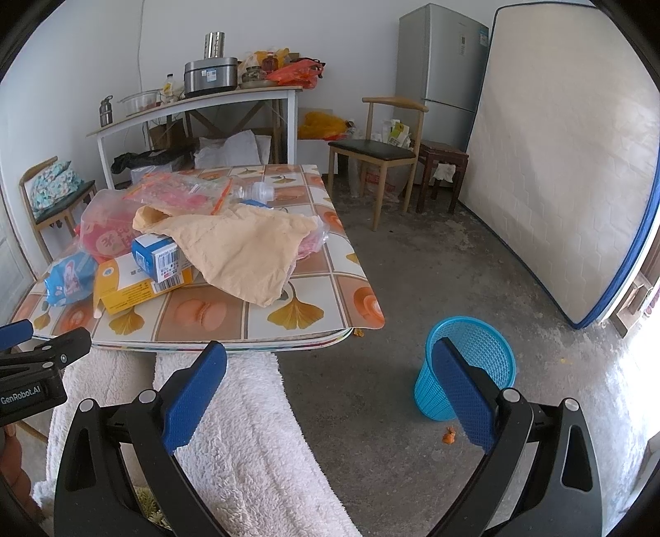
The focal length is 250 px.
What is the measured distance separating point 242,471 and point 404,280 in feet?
3.243

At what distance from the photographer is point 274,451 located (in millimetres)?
176

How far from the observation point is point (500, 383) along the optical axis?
0.465m

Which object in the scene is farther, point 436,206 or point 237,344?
point 436,206

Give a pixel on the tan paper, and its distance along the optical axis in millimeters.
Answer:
(243, 247), 269 millimeters

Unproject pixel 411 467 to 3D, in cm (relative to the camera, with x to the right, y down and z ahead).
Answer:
(21.4, 49.4, 47.9)

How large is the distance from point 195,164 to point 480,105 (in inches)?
81.56

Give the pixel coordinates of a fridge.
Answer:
[441, 58]

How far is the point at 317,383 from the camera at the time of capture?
0.682 m

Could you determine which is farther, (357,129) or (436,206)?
(357,129)

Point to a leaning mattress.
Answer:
(565, 157)

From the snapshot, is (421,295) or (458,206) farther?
(458,206)

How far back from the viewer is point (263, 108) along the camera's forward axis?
6.149 feet

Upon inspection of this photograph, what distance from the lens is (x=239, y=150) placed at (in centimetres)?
146.8

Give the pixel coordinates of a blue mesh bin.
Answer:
(486, 350)

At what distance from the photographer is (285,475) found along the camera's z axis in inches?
6.35

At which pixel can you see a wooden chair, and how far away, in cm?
[377,145], 134.2 cm

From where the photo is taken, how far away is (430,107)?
1.527 metres

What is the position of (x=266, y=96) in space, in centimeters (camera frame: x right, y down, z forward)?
(-26.9, -77.3, 89.6)

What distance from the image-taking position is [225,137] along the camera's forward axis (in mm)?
1567

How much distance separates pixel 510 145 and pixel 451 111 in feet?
2.060

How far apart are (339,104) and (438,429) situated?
99.29 inches
